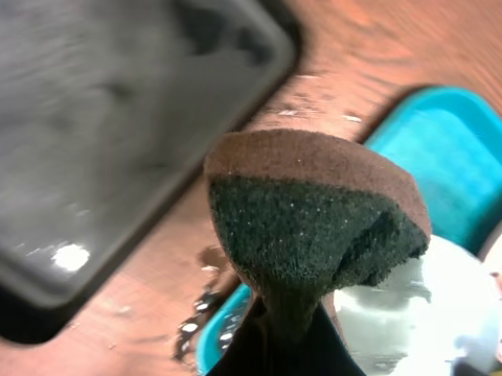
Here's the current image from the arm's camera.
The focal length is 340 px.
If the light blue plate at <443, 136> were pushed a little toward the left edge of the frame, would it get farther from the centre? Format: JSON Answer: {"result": "no"}
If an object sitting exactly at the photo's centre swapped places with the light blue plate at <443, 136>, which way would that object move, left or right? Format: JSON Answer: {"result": "right"}
